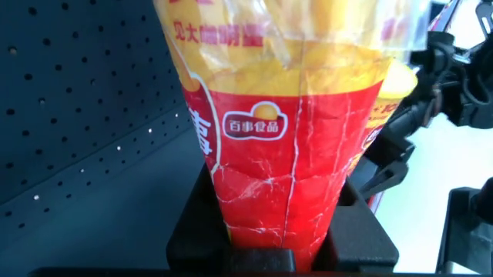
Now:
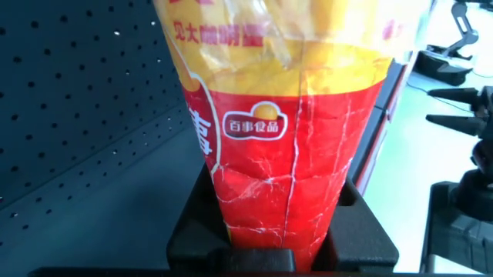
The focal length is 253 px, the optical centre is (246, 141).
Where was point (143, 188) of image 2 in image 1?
[147, 189]
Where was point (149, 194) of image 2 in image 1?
[153, 195]
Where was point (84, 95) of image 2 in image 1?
[86, 89]
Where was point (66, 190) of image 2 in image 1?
[65, 188]
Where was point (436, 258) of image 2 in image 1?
[453, 265]
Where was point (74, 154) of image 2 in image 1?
[75, 151]
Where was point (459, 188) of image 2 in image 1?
[481, 194]
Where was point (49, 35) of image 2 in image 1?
[49, 23]
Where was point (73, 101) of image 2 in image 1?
[74, 96]
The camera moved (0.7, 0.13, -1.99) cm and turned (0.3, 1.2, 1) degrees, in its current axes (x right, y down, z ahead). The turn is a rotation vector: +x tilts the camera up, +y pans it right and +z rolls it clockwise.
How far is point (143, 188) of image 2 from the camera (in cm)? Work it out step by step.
In image 1: (147, 189)
Lens distortion: small
Without the rotation = (147, 189) rotated by (-0.3, -1.2, -1) degrees = (142, 193)
Shift in y = 193 - 188 = 5 px, too small to triangulate
Estimated depth ≈ 34.4 cm
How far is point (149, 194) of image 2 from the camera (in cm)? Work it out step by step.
In image 1: (153, 195)
Lens distortion: small
Without the rotation = (153, 195) rotated by (-0.3, -1.2, -1) degrees = (148, 198)
Shift in y = 198 - 194 = 4 px, too small to triangulate
Estimated depth ≈ 33.9 cm
